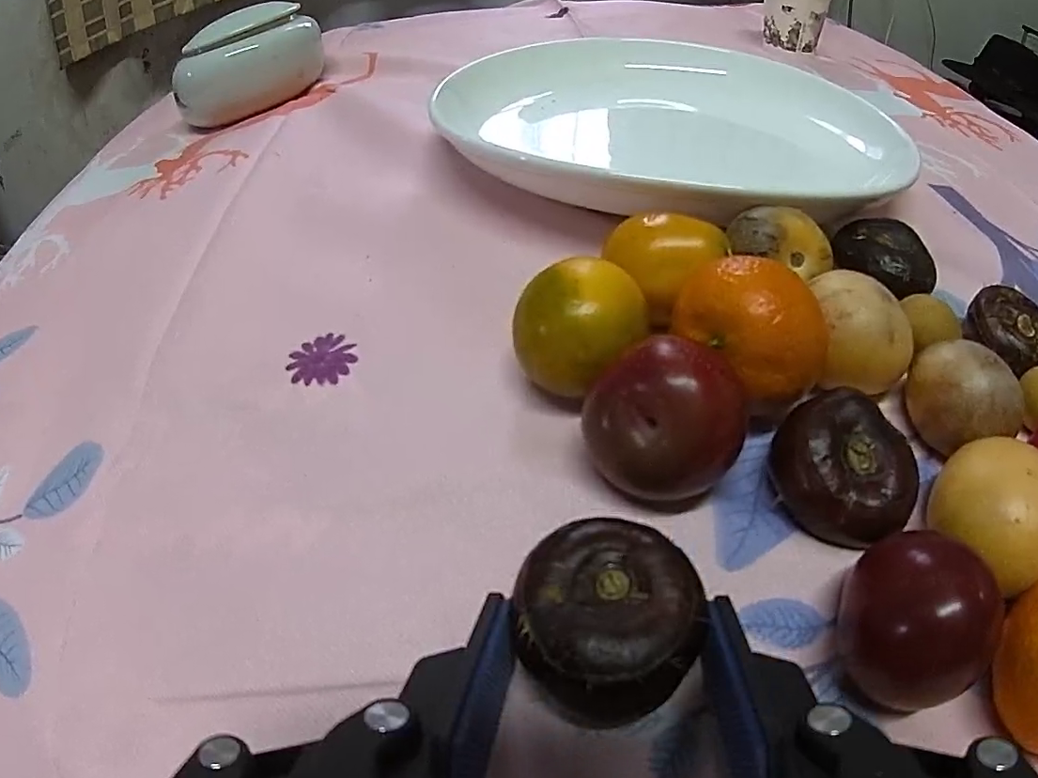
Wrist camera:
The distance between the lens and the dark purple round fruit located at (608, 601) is 107mm.
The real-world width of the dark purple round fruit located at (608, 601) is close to 38mm.
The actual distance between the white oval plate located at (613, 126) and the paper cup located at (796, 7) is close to 321mm.
